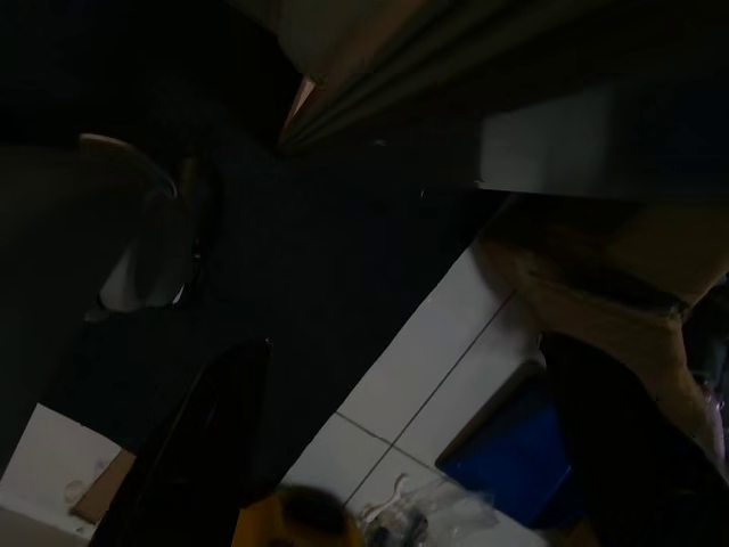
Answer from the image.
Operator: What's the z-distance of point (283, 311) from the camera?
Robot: ~25.4 inches
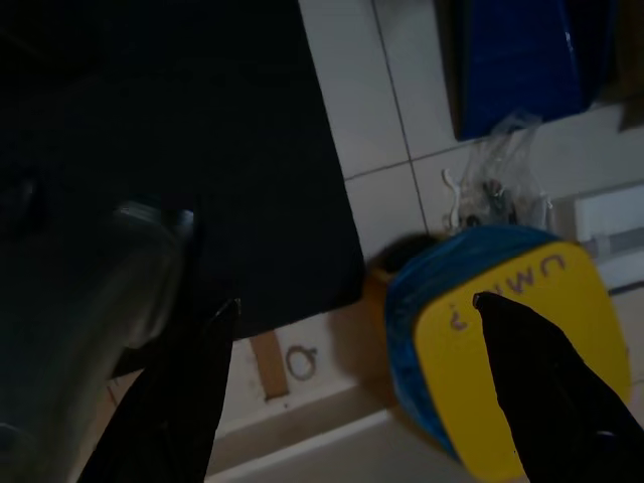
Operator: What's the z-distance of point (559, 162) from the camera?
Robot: ~27.0 inches
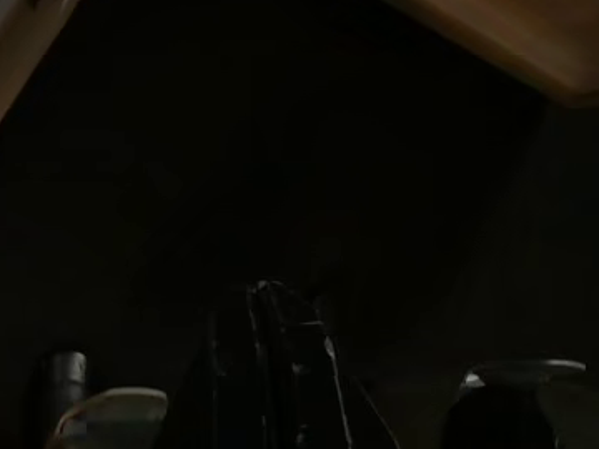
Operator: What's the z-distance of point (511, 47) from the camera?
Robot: ~27.1 inches
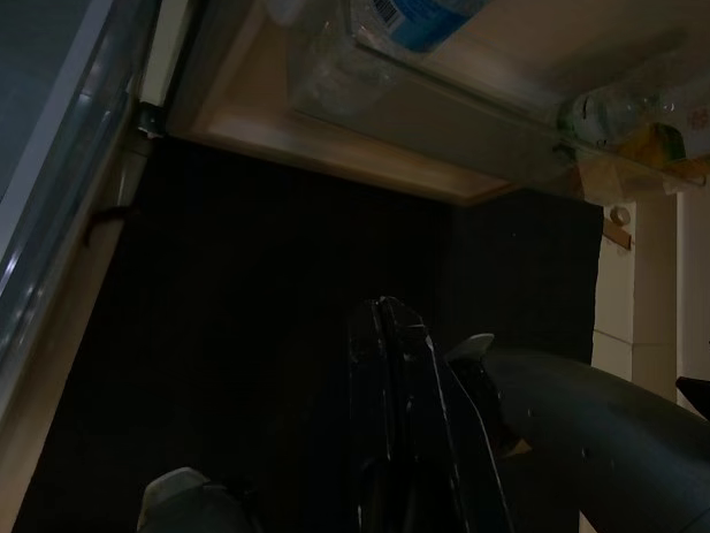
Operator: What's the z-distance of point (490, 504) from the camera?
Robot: ~2.4 inches
